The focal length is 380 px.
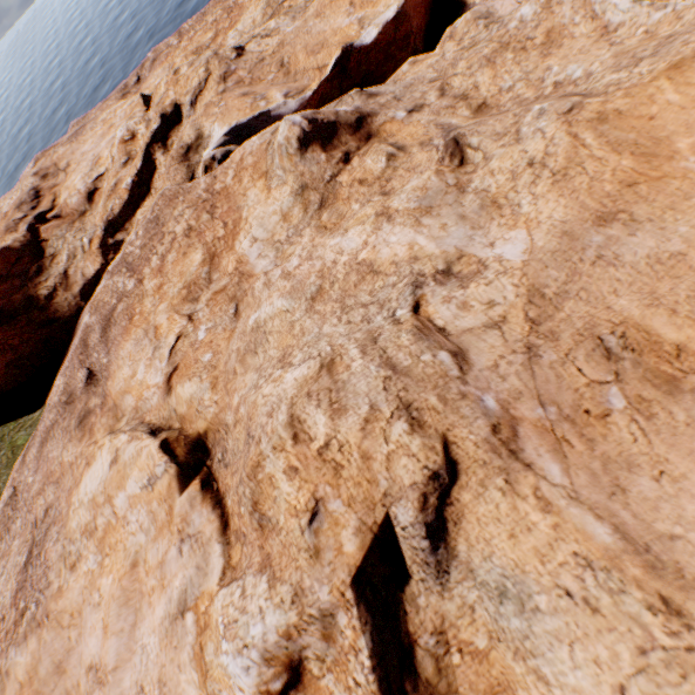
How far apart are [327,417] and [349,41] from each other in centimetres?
3106

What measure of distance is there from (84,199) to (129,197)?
305 inches

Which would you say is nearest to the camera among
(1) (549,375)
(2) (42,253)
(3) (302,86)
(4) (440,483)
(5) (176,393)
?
(4) (440,483)

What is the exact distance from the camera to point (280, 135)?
69.9ft

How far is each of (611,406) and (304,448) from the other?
9.19m

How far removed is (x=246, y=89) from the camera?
3157 centimetres

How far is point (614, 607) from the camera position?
8.18 meters

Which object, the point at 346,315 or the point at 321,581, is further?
the point at 346,315

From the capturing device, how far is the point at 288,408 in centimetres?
1309

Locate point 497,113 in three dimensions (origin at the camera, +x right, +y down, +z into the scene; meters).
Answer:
(7.31, -11.45, 18.71)

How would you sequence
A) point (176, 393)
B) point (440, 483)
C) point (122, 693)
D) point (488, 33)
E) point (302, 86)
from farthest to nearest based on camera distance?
point (302, 86) > point (488, 33) > point (176, 393) > point (122, 693) > point (440, 483)

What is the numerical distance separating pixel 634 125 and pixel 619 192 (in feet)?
8.52

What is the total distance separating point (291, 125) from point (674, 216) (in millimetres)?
18006

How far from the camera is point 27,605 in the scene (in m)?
15.4

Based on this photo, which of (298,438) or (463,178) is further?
(463,178)

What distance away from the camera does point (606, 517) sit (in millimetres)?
8979

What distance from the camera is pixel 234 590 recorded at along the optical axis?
39.7 feet

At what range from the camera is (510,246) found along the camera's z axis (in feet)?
45.5

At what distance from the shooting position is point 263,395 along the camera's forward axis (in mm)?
14330

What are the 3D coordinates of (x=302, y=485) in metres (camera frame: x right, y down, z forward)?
(-1.43, 4.41, 11.83)

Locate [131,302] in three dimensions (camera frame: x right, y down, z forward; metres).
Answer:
(-13.43, -2.74, 22.96)

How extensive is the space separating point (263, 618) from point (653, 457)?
11550 mm

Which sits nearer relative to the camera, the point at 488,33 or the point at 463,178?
the point at 463,178
